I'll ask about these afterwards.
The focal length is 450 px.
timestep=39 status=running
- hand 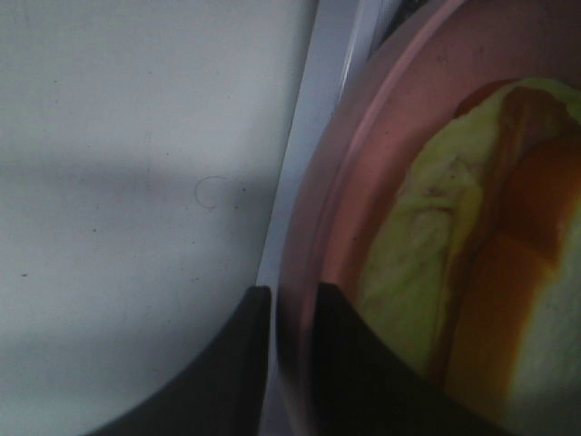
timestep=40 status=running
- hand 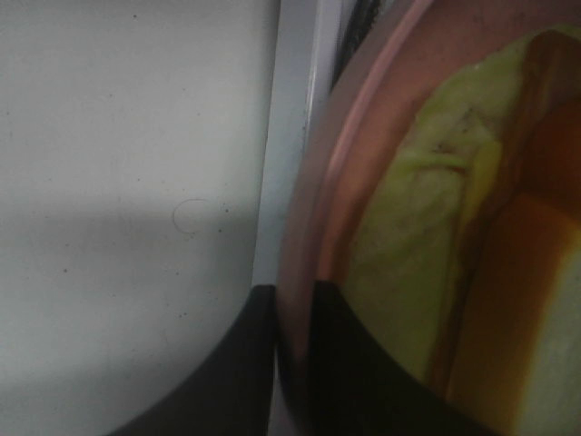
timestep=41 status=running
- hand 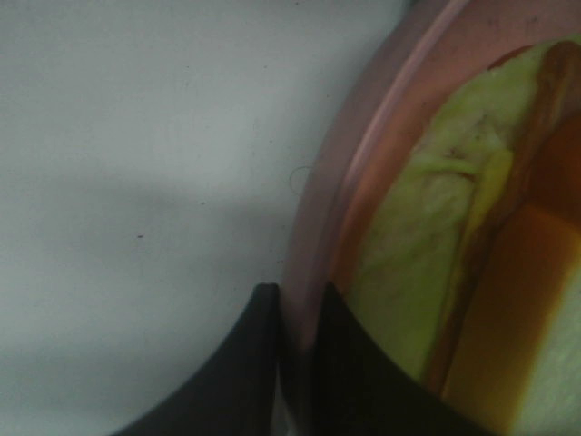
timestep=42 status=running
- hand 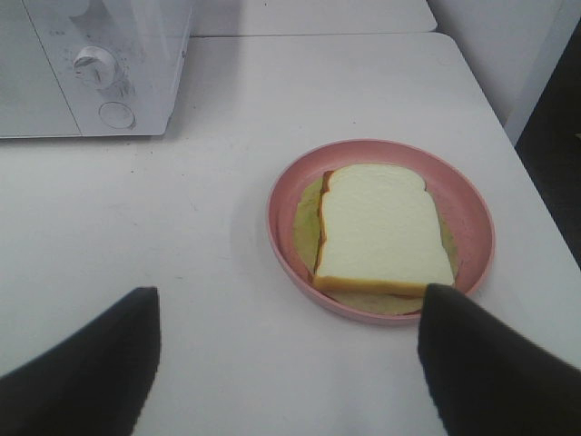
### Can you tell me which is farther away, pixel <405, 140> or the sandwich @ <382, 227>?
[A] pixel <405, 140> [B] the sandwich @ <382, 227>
[A] pixel <405, 140>

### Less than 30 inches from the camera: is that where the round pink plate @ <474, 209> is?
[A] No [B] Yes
[B] Yes

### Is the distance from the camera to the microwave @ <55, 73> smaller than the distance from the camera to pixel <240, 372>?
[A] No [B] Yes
[A] No

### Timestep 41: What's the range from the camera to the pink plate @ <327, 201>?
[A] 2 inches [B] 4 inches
[B] 4 inches

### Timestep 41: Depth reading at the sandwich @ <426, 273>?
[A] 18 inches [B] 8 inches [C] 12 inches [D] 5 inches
[D] 5 inches

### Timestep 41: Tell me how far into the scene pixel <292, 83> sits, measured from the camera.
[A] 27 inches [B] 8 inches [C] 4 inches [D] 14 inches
[B] 8 inches

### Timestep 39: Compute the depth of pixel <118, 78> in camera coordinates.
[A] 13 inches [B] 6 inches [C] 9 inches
[B] 6 inches

